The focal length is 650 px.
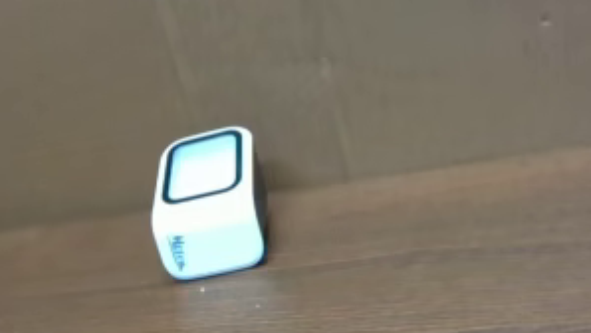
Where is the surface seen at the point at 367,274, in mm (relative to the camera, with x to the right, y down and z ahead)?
(53, 81, 479)

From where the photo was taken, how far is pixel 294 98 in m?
0.64

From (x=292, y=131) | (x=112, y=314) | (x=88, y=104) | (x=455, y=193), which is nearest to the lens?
(x=112, y=314)

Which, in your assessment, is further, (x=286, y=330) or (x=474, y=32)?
(x=474, y=32)

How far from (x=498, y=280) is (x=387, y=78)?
239mm

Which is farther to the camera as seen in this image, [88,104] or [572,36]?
[88,104]

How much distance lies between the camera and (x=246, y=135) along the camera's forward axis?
584 millimetres

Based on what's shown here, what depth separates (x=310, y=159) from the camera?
25.97 inches

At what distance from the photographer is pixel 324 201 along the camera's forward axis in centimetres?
62.2

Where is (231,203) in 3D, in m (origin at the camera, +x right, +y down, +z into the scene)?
(-0.053, 0.030, 0.521)

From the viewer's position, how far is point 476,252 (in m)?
0.47

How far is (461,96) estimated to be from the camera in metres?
0.60

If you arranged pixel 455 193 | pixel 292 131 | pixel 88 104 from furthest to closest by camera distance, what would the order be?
pixel 88 104
pixel 292 131
pixel 455 193

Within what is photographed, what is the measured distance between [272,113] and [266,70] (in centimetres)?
4.4

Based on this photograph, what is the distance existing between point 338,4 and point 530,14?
6.37 inches

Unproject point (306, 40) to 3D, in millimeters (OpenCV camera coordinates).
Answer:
(9, -115, 610)

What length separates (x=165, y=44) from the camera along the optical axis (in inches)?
25.47

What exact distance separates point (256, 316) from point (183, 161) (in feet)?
0.58

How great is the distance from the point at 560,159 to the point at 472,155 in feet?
0.25

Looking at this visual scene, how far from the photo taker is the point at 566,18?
551 mm

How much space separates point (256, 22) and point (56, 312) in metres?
0.32

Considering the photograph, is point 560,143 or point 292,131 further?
point 292,131

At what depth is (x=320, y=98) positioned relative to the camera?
630 millimetres
